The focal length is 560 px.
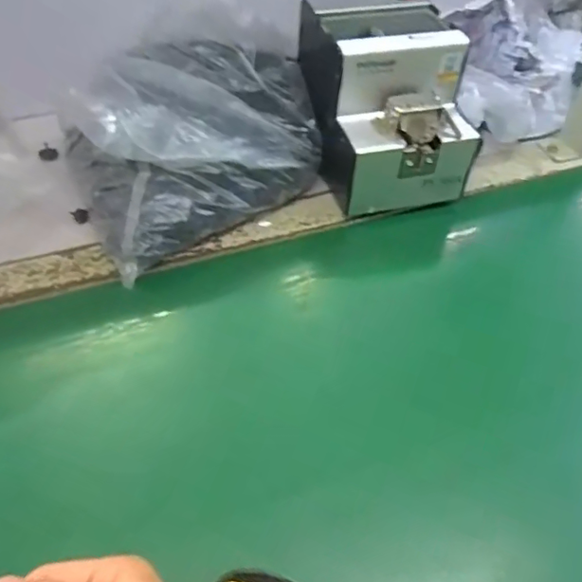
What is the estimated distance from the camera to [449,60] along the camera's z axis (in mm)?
505

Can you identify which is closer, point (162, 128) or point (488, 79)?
point (162, 128)

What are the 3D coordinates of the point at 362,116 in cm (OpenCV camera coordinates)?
(6.7, -16.4, 51.5)

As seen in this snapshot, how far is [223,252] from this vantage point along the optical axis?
20.11 inches

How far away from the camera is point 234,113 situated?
49.8cm

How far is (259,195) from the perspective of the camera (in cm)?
51.9

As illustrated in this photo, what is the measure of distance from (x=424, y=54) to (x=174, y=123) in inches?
9.16

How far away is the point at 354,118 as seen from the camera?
0.516 metres

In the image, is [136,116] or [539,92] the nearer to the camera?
[136,116]

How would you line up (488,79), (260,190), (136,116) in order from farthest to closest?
(488,79) > (260,190) > (136,116)

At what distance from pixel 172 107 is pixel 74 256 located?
16.1 centimetres

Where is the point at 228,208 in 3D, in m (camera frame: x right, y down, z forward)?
(-0.057, -0.076, 0.507)

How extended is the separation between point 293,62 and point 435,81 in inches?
6.18

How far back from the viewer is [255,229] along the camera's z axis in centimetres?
53.4

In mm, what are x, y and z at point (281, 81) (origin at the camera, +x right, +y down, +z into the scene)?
(-10, -224, 584)

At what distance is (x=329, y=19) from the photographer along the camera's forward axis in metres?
0.519

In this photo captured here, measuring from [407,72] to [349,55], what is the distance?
0.212 feet

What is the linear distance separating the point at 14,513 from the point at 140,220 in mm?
409

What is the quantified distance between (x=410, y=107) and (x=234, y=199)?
0.180m

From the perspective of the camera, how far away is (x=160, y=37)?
0.549 metres

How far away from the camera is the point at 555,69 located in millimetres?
664

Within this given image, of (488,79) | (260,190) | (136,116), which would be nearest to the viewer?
(136,116)

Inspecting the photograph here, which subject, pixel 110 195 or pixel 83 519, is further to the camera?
pixel 83 519
